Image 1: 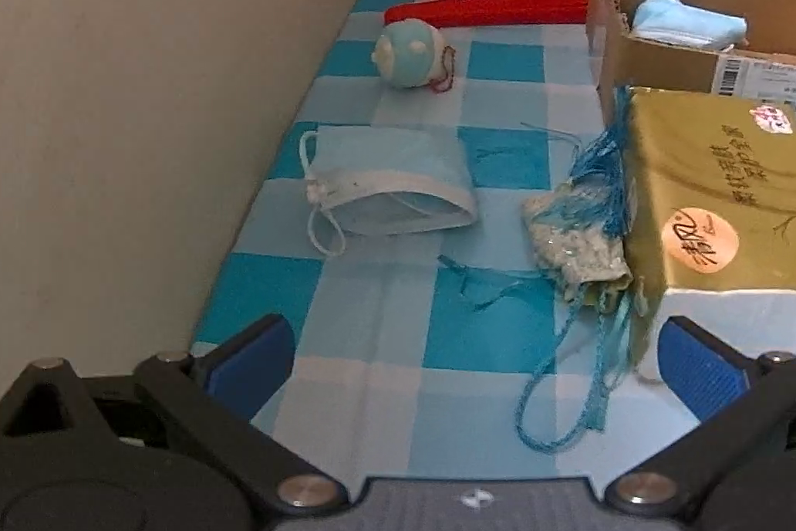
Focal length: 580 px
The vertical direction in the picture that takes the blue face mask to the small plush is up.
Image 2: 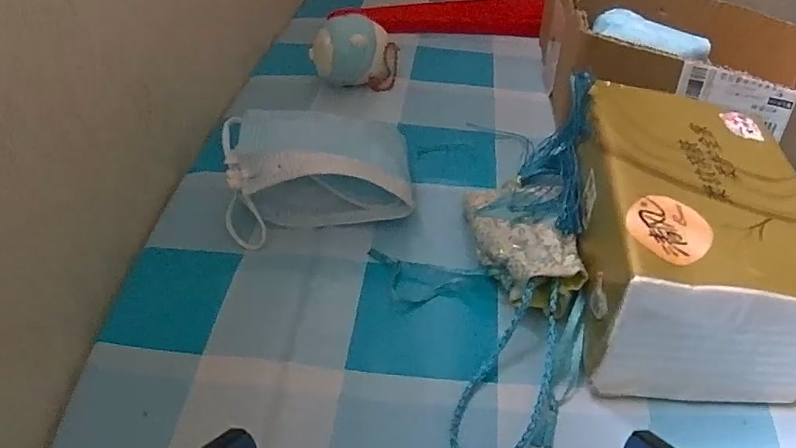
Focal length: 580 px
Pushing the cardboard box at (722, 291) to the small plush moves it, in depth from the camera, farther
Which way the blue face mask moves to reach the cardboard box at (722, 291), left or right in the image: right.
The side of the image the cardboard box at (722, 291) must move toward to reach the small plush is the left.
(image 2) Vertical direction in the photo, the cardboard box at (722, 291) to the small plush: up.
